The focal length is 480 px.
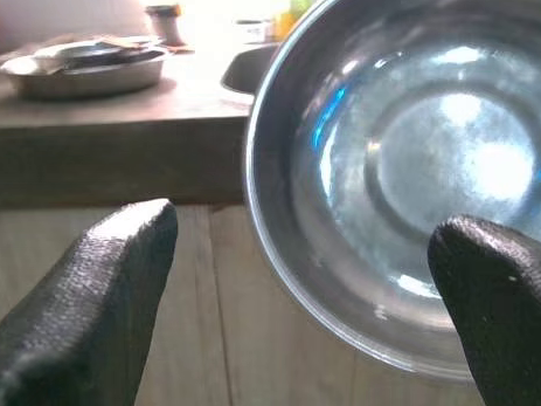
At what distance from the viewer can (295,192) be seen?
203 mm

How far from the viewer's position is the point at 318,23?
183 mm

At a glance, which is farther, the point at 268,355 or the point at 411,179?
the point at 268,355

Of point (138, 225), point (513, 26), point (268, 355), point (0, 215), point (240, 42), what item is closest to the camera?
point (138, 225)

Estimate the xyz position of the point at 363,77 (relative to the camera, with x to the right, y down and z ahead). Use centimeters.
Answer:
(4.1, -5.4, 20.3)

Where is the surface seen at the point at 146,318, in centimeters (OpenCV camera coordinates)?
(-2.1, 2.0, 8.3)

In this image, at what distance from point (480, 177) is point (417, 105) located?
0.04 meters

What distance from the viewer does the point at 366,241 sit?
20.3 cm

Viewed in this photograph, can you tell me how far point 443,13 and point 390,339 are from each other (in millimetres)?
130

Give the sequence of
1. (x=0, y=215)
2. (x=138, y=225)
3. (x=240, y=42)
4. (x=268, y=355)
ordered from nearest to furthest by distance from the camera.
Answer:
(x=138, y=225)
(x=0, y=215)
(x=268, y=355)
(x=240, y=42)

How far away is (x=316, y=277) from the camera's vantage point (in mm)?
192

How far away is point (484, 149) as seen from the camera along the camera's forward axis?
0.20m

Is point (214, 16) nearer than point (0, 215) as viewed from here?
No

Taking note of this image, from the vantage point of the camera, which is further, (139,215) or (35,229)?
(35,229)

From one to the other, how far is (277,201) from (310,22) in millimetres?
72

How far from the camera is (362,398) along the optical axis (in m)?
0.61

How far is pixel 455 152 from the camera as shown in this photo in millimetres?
199

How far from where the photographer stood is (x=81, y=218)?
0.49m

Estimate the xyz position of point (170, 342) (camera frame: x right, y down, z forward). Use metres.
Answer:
(-0.121, 0.168, 0.582)

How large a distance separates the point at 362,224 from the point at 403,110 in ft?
0.17

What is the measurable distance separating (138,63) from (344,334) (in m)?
0.43

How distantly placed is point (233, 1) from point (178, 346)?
26.06 inches

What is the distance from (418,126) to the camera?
0.20 m
